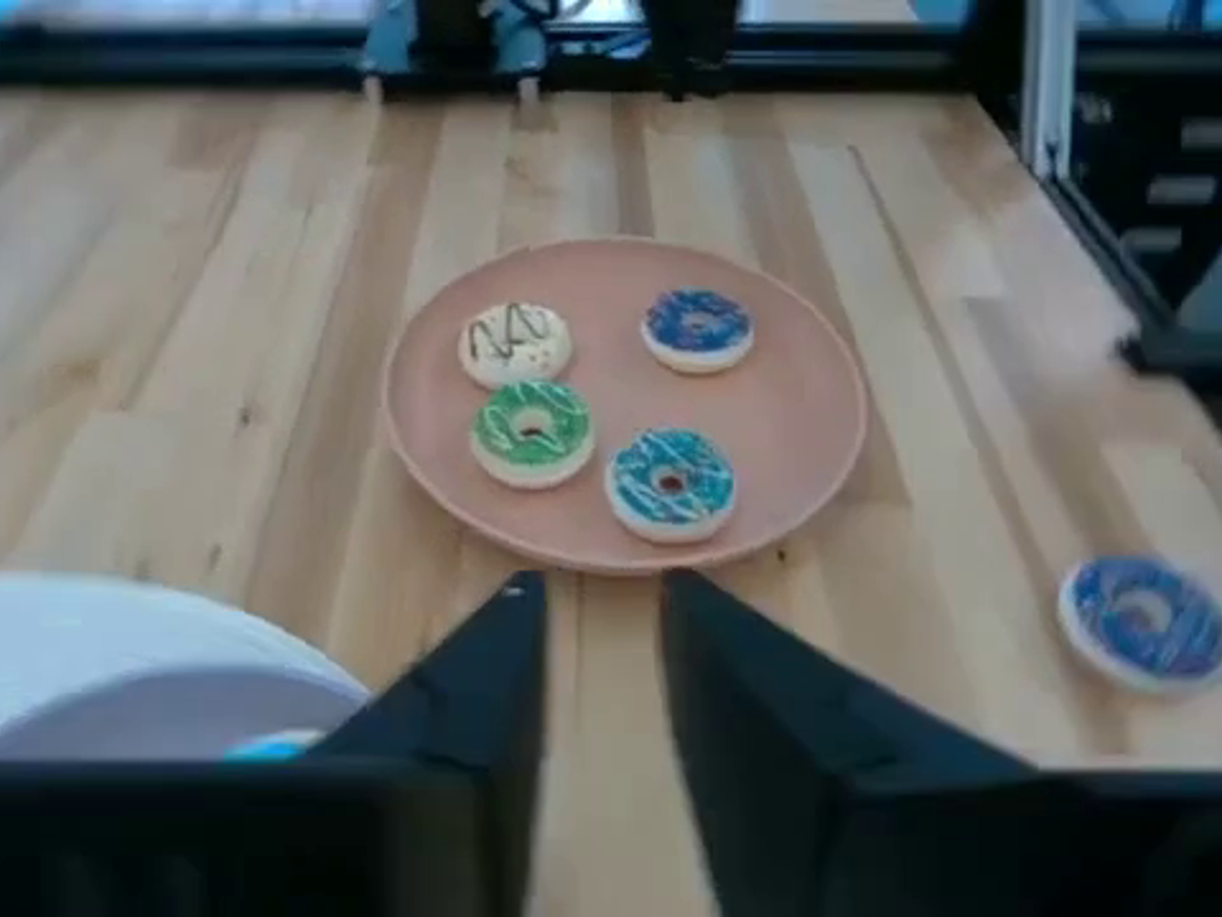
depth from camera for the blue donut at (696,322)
372 millimetres.
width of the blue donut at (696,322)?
47 millimetres.
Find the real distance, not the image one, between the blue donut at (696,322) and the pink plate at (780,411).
57 millimetres.
